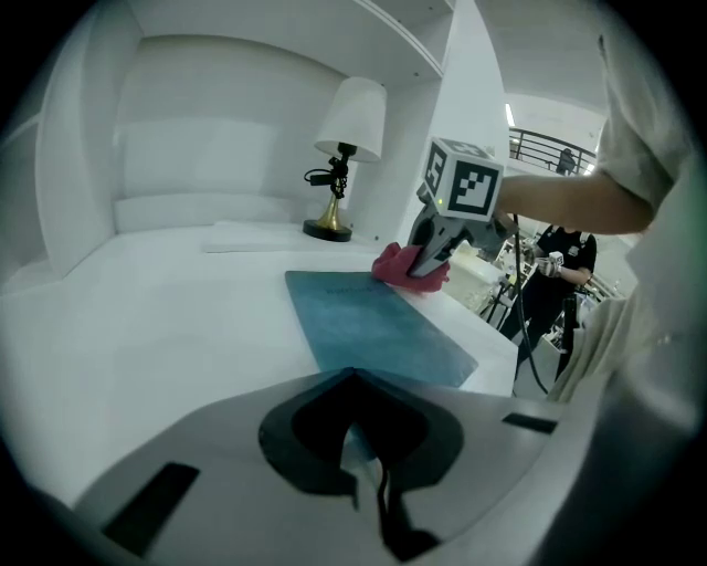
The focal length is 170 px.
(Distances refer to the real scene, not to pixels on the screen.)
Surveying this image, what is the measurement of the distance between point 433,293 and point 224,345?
32.2 centimetres

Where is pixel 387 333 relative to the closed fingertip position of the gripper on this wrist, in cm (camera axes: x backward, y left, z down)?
(-5.4, -2.7, -0.6)

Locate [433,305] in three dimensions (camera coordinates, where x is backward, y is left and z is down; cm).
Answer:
(-25.6, -13.3, 3.1)

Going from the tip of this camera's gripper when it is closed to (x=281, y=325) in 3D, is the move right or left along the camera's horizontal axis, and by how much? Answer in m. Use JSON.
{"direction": "left", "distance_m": 0.071}

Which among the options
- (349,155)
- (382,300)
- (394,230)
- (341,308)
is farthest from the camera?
(394,230)

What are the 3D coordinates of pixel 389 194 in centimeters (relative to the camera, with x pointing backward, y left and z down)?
(-40.4, -9.9, -24.7)

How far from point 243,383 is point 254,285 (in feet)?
0.39

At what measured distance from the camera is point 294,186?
0.42 m

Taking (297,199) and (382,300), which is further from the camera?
(297,199)

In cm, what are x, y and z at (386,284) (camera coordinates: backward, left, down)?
(-26.6, -5.5, -0.3)

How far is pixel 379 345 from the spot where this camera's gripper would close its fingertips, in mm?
42

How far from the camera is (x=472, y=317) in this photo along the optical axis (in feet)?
0.84

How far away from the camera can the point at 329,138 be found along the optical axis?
0.27 metres

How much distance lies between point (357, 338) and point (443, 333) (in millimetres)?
119

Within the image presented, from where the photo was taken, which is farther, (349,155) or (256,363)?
(349,155)

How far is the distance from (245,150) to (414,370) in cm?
54.9

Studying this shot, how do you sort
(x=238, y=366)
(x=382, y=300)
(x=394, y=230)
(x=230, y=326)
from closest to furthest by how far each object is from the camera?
1. (x=238, y=366)
2. (x=230, y=326)
3. (x=382, y=300)
4. (x=394, y=230)

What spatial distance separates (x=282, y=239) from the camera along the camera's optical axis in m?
0.33

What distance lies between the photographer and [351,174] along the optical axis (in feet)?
1.55

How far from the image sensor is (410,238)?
10.70 inches

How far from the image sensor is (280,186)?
402 millimetres

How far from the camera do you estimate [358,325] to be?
0.536 ft

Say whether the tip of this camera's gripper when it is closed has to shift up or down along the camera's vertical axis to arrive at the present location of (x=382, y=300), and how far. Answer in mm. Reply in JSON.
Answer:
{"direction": "up", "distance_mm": 35}

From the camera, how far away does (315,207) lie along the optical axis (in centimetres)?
47.9

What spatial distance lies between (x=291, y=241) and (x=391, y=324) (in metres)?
0.26

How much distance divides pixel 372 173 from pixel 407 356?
0.49m

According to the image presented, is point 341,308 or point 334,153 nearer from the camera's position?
point 341,308
